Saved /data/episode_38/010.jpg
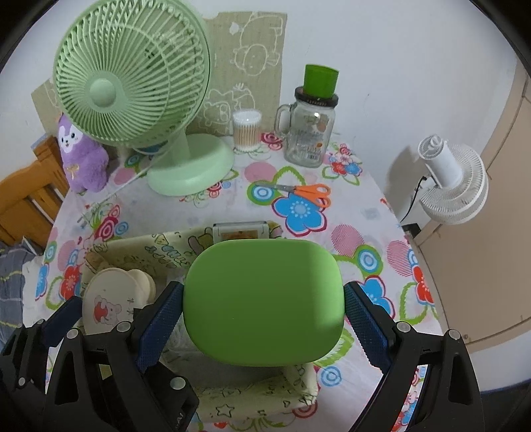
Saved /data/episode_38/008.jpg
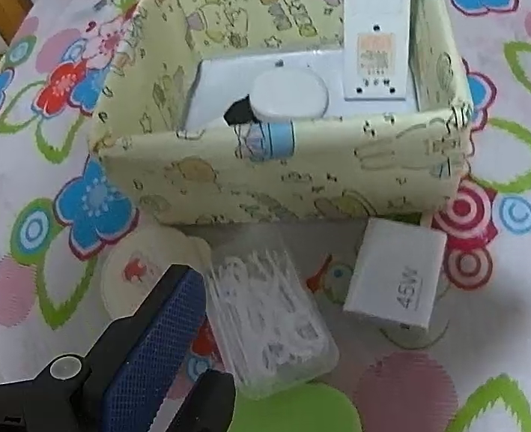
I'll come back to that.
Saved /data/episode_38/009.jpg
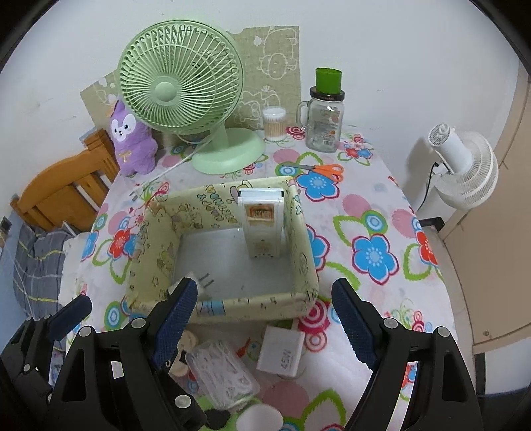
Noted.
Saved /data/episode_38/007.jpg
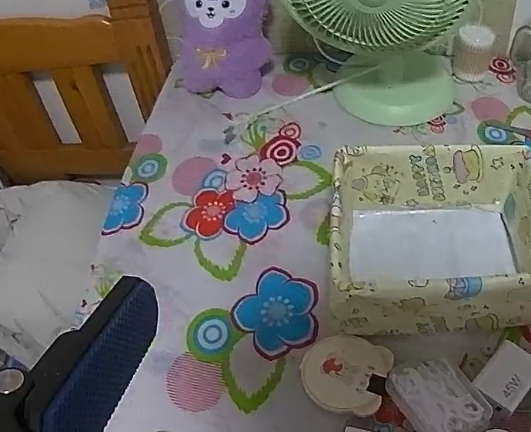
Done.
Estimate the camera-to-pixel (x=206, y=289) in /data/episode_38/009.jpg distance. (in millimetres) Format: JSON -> {"estimate_mm": 267}
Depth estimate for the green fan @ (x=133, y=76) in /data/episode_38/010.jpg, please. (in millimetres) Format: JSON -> {"estimate_mm": 119}
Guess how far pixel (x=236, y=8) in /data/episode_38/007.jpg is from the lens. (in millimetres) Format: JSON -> {"estimate_mm": 584}
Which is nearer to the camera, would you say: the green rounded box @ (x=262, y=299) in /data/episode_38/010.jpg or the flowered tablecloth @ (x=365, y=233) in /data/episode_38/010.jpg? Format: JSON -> {"estimate": "green rounded box"}
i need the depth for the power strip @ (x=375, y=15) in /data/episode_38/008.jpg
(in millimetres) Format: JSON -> {"estimate_mm": 267}
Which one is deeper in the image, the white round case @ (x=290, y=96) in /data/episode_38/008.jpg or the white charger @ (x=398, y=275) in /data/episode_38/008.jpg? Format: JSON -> {"estimate": "white round case"}
